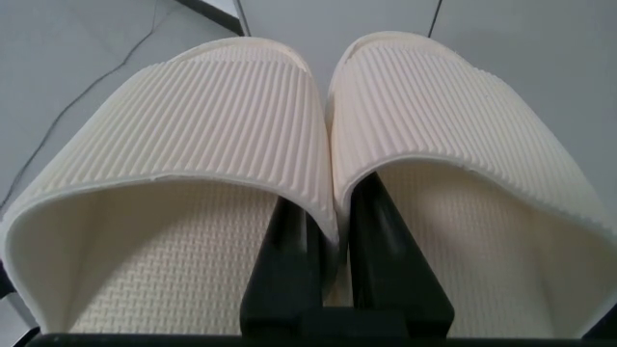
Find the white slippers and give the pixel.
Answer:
(222,115)

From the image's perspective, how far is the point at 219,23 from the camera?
30.23 inches

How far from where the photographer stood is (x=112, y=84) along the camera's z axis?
99.8 centimetres
